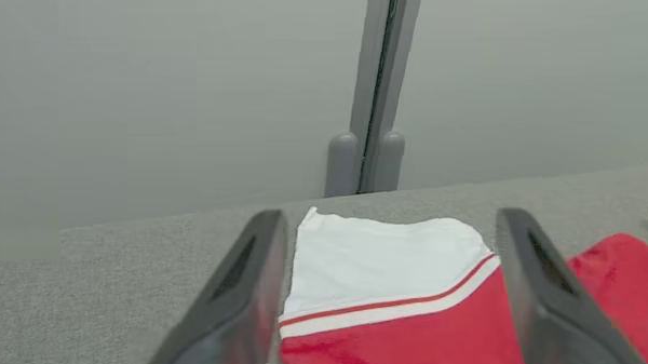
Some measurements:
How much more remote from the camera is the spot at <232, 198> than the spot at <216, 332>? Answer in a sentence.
I'd say 662 millimetres.

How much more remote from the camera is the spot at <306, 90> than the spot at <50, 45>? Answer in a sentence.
I'd say 97 millimetres.

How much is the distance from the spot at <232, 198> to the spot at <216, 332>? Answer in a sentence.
I'd say 670 millimetres.

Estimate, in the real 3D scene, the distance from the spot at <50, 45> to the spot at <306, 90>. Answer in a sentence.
My estimate is 272 millimetres.

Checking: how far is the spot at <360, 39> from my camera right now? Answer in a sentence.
The depth is 646 millimetres.

